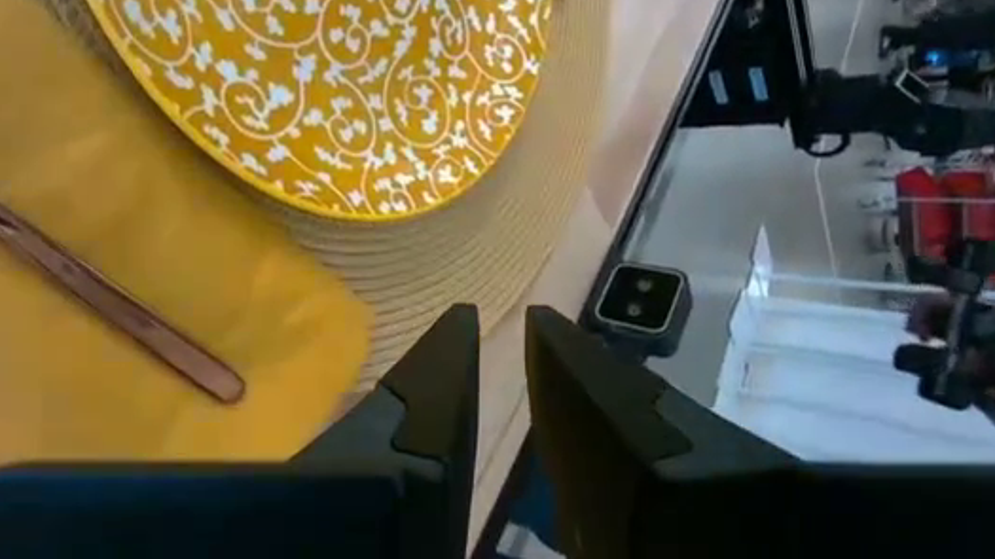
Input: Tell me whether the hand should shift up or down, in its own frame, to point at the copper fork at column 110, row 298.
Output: down
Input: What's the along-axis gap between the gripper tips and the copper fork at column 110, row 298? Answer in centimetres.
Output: 5.2 centimetres
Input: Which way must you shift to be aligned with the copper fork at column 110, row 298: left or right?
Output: left
